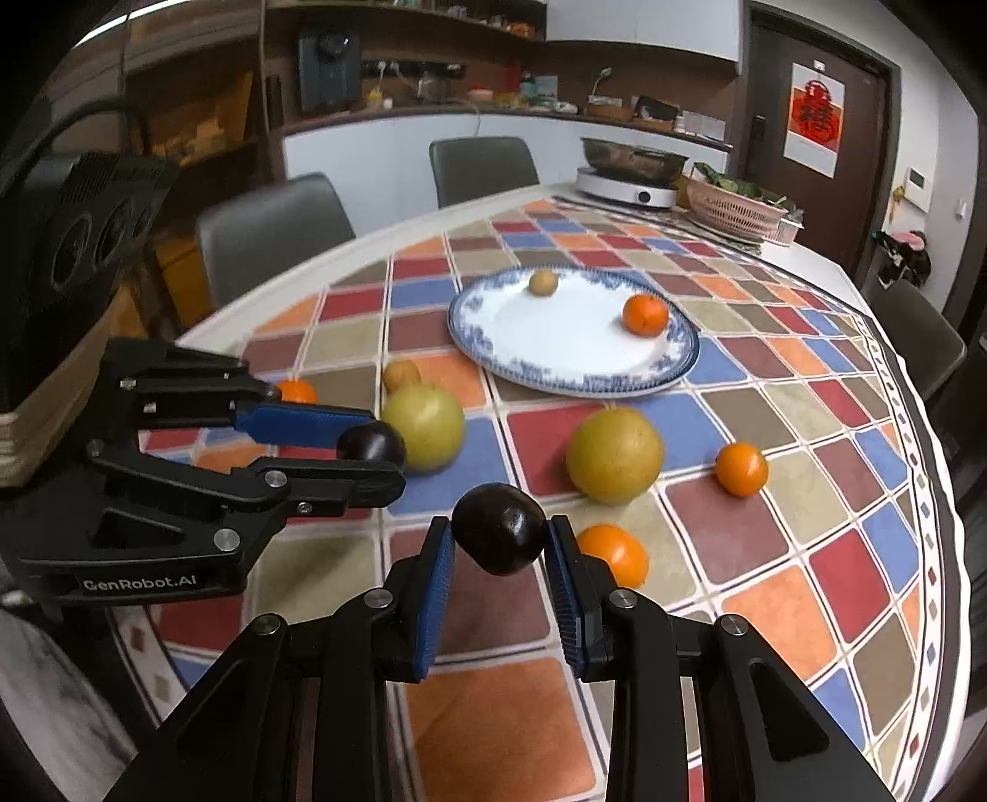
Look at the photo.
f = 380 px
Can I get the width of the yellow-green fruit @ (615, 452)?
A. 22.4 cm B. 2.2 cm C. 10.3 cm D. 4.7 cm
D
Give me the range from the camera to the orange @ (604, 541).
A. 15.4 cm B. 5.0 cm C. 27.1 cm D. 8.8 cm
A
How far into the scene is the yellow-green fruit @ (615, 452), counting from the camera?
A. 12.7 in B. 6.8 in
B
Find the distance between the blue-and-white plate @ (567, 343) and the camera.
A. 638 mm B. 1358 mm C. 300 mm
C
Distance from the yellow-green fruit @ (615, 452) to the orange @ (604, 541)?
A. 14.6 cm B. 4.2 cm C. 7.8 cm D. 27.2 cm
B
